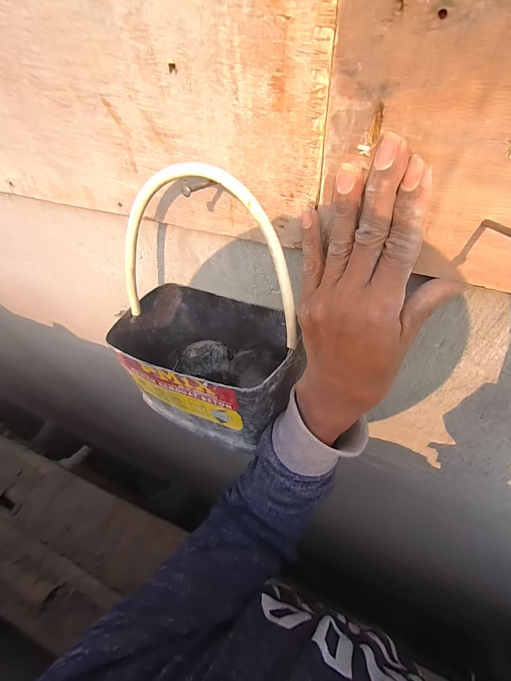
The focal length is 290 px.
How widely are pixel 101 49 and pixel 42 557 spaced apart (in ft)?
5.458

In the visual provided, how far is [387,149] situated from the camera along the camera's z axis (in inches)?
5.71

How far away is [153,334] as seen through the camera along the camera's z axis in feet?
1.214

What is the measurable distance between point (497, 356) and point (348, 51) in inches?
9.80

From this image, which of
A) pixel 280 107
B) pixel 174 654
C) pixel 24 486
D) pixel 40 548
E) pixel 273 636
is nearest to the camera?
pixel 280 107

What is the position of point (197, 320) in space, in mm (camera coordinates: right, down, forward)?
(-77, -29, 388)

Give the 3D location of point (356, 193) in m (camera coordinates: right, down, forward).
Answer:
(0.062, -0.090, 0.168)

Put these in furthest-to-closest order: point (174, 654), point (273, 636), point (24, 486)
point (24, 486) → point (273, 636) → point (174, 654)

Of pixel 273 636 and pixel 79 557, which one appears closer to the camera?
pixel 273 636

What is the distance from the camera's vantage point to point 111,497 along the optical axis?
134.1 cm

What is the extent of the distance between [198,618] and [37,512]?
5.259ft

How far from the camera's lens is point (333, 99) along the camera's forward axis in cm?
14.4

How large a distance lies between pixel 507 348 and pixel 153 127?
32.1cm

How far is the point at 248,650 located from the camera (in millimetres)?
202

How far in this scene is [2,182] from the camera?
0.312 metres

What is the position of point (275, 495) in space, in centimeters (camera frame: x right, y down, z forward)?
(2.0, 14.8, 28.5)

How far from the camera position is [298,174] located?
0.182 meters

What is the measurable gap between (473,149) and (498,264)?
7.5 cm

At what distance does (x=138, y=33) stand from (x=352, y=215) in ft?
0.527

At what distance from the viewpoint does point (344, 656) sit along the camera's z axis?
225mm

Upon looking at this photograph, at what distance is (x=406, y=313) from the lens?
19.7cm

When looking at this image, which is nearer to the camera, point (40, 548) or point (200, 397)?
point (200, 397)
